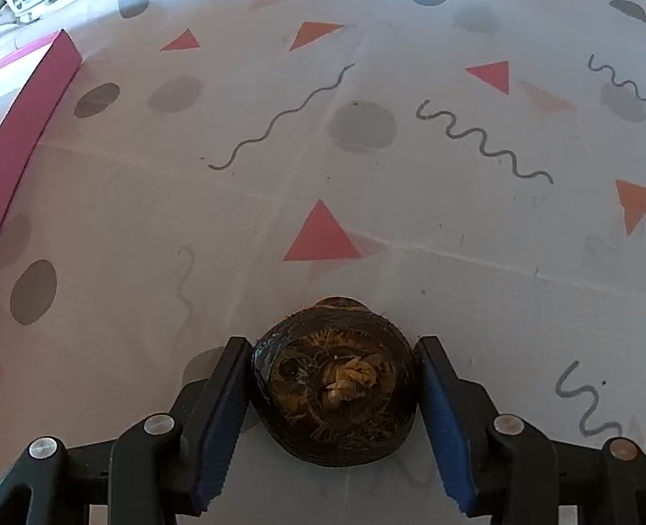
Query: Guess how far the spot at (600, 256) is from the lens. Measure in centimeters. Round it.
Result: 13 cm.
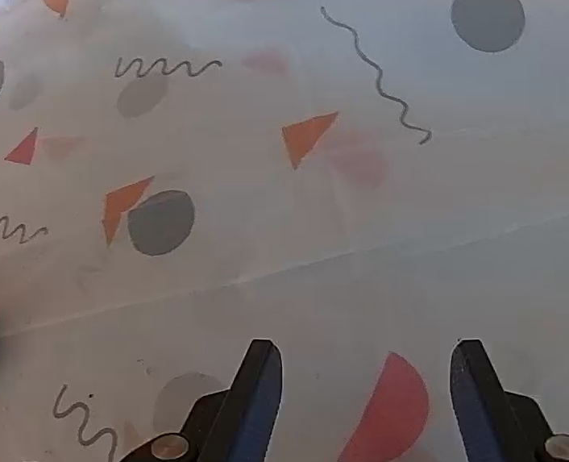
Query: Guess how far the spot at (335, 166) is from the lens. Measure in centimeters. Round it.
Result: 19 cm.
